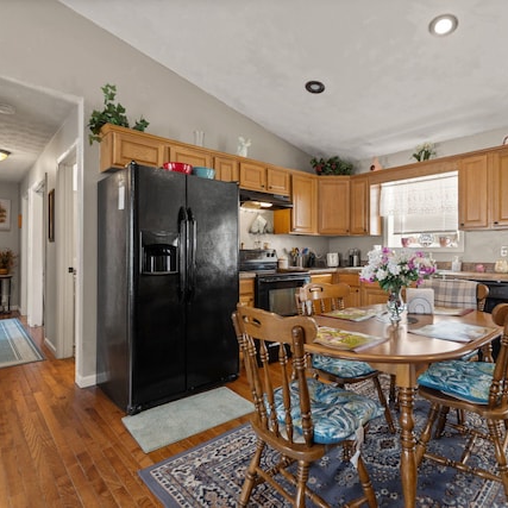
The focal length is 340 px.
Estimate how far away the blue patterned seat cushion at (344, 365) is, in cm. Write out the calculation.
Edge pixels: (312, 363), (376, 373)
Real size ≈ 38.9 cm
Apparent size = sqrt((376 - 312)^2 + (373 - 363)^2) = 65 px
Distance from the camera = focal length * real size / apparent size = 340 * 38.9 / 65 = 203.5 cm
